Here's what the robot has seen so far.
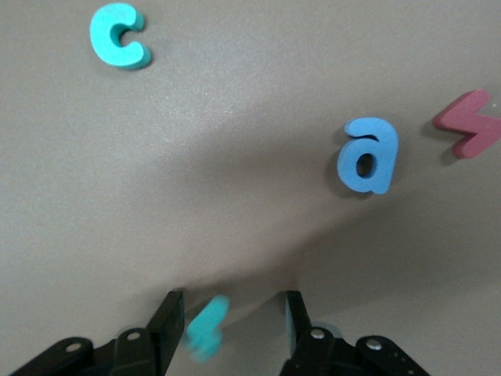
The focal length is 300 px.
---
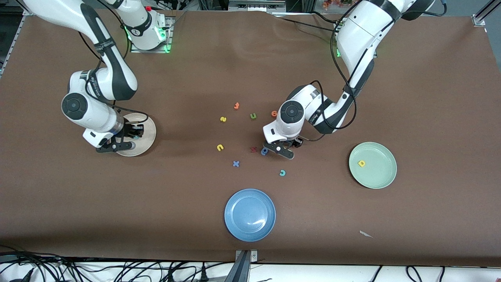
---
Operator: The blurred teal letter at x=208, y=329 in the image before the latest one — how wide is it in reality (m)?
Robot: 0.033 m
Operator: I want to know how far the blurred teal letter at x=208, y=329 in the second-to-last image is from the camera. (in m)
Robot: 0.144 m
